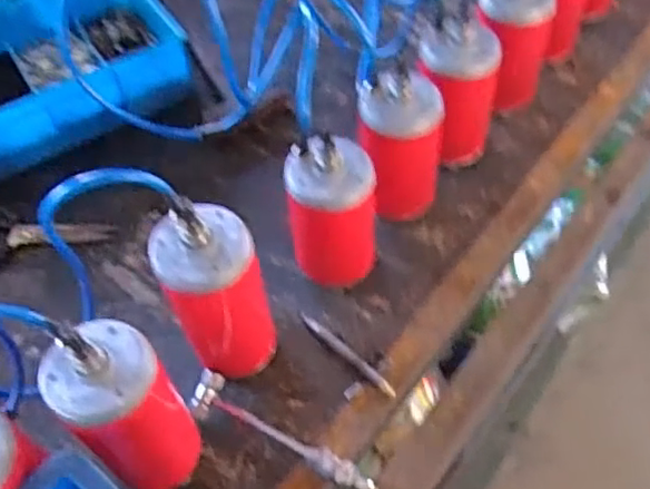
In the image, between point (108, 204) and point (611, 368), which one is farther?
point (611, 368)

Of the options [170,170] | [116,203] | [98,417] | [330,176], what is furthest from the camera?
[170,170]

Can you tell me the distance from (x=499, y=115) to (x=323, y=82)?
0.207m

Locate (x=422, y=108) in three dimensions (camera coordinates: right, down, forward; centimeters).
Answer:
(8.7, -12.2, 62.7)

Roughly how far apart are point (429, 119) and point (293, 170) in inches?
5.32

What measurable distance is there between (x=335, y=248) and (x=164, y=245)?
17.4 centimetres

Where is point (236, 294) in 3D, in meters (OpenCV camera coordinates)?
(-0.072, 0.041, 0.570)

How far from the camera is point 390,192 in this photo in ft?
2.295

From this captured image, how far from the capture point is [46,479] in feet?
1.460

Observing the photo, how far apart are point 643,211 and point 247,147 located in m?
1.074

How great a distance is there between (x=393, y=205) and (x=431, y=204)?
0.171 ft

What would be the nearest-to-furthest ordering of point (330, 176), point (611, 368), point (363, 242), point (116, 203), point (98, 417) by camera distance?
point (98, 417) < point (330, 176) < point (363, 242) < point (116, 203) < point (611, 368)

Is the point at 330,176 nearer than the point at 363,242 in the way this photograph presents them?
Yes

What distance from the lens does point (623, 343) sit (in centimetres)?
136.3

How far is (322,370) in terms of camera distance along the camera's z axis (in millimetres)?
634

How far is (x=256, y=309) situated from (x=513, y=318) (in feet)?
0.815

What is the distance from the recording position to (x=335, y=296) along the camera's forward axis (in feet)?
2.243

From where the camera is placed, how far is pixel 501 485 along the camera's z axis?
126.2 cm

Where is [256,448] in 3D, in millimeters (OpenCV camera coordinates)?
(-59, 177, 599)

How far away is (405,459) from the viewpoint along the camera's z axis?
1.897 feet

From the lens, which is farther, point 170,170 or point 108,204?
point 170,170

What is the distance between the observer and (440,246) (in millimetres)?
709

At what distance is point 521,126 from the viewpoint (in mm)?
793
